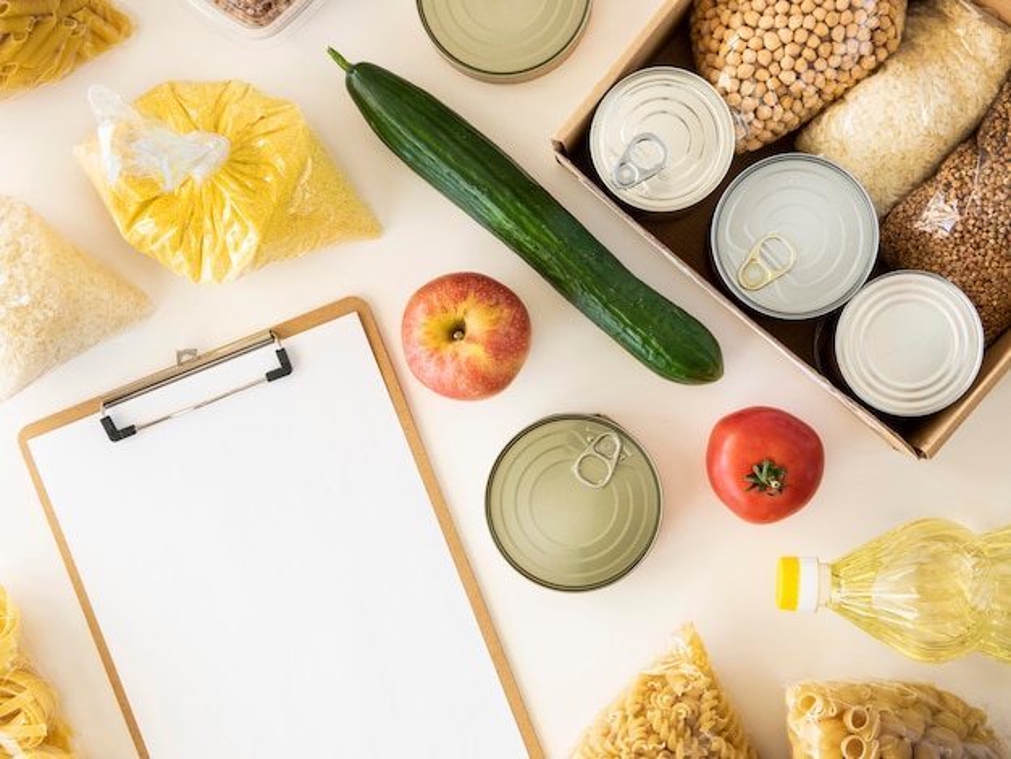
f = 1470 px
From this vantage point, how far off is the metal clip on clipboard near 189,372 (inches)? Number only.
34.7
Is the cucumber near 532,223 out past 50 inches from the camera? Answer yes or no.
no
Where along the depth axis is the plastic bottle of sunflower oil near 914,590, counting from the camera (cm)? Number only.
80.9
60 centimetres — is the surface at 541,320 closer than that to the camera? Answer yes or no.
no
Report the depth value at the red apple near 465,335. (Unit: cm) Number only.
84.1
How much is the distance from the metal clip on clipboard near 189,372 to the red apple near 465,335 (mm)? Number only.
174
